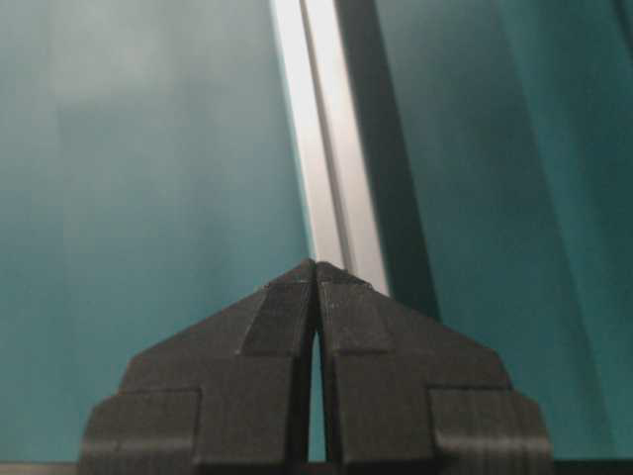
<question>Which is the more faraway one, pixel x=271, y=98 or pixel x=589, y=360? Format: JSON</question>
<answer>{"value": "pixel x=271, y=98"}</answer>
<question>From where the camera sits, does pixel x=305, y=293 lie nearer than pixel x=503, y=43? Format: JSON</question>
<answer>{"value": true}</answer>
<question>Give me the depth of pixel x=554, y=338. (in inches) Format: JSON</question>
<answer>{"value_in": 12.3}</answer>
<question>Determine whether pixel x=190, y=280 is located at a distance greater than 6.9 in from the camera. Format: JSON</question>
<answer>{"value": true}</answer>
